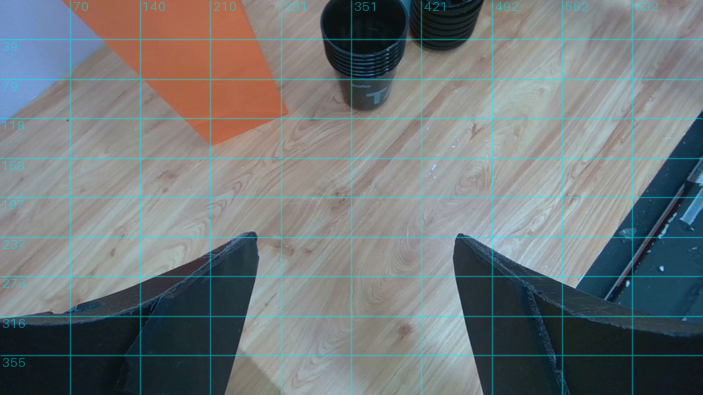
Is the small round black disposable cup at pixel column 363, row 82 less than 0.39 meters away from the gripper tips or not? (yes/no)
yes

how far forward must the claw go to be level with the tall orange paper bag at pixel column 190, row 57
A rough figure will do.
0.23 meters

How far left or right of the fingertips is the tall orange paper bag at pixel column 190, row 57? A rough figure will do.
left 0.16 meters

